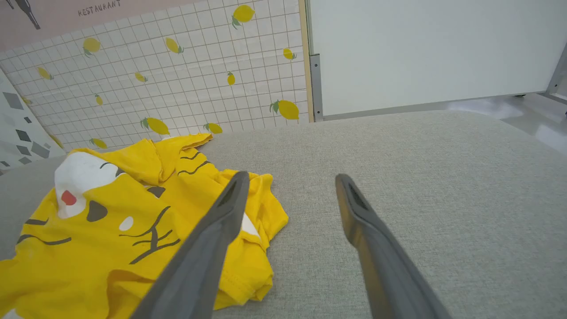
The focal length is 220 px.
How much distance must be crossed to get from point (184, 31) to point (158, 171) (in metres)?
0.673

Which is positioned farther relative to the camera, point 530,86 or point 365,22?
point 530,86

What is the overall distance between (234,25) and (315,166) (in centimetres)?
68.3

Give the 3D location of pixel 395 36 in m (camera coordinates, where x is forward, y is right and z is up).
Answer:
(0.888, 0.459, 0.507)

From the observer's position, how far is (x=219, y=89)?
860mm

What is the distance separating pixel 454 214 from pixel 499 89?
4.005 feet

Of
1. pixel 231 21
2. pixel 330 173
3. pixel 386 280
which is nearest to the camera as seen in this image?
pixel 386 280

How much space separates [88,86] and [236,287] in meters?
1.128

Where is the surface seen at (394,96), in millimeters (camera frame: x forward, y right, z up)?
(1027, 520, 299)

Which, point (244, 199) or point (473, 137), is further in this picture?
point (473, 137)

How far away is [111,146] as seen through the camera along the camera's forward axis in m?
1.002

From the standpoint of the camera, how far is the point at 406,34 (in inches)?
34.79

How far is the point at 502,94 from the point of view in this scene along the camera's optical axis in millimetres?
1003

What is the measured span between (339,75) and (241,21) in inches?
18.72

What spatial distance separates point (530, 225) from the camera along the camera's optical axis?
187 millimetres

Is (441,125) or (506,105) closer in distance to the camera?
(441,125)

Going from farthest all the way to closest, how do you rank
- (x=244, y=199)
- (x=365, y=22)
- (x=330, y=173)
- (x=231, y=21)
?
(x=365, y=22), (x=231, y=21), (x=330, y=173), (x=244, y=199)

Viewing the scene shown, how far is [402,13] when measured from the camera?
0.843m

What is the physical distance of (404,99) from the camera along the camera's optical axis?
3.398 ft

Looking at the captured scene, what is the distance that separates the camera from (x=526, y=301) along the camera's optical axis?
0.447ft

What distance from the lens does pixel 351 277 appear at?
16.4 centimetres

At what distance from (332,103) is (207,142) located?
79.5cm

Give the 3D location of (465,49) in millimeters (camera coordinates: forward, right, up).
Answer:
(903, 773, 469)
